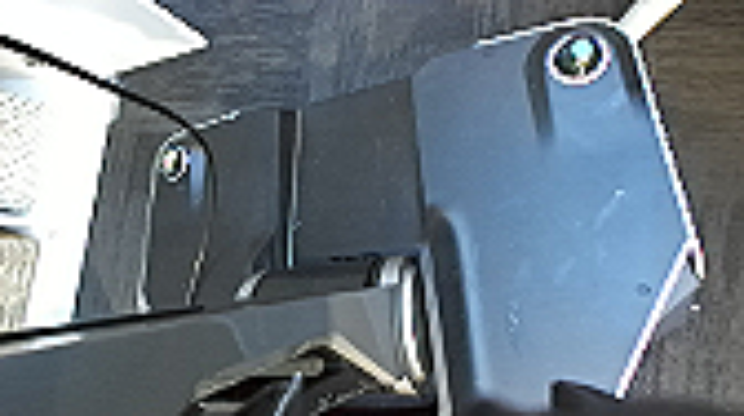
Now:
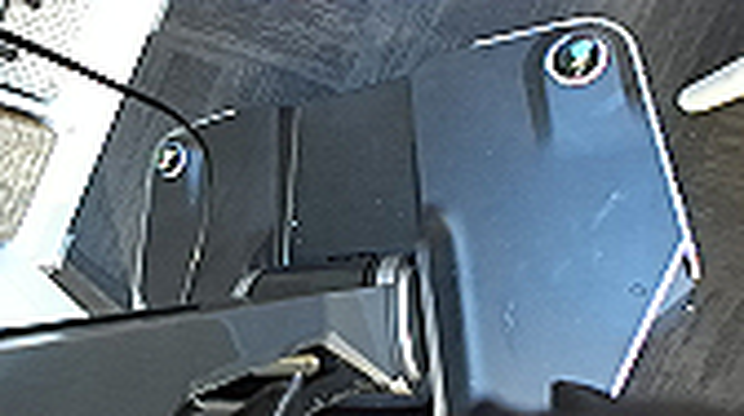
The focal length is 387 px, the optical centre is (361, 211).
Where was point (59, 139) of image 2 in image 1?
[45, 243]
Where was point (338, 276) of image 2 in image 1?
[342, 276]
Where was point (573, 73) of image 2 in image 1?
moved
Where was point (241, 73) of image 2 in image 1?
hidden
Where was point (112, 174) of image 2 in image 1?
[105, 265]
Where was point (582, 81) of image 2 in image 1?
moved
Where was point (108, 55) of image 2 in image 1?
[75, 151]
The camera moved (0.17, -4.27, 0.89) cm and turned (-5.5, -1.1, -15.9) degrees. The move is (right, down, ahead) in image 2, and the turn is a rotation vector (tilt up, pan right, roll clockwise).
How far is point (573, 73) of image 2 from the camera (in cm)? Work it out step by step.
Same point in image 1: it moved, so can't triangulate
Depth by eye ≈ 39.5 cm
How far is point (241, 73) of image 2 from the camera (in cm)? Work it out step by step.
Same point in image 1: hidden, so can't triangulate
Depth by eye ≈ 89.9 cm
